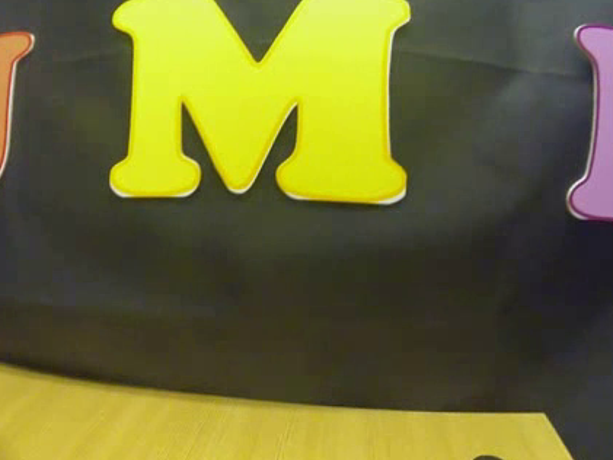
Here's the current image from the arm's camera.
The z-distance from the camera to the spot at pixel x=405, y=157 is twenty-one inches.
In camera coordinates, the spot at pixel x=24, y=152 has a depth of twenty-two inches.
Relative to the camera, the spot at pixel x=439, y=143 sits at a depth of twenty-one inches.
